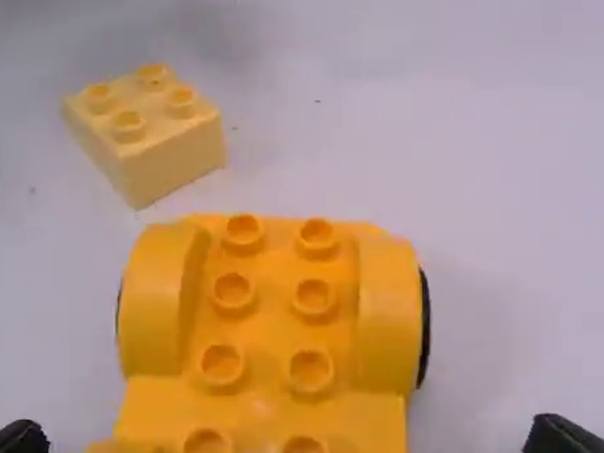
[INFO] breadth of the pale block at (x=150, y=127): 0.038m.
[INFO] depth reading for the pale block at (x=150, y=127): 0.143m.
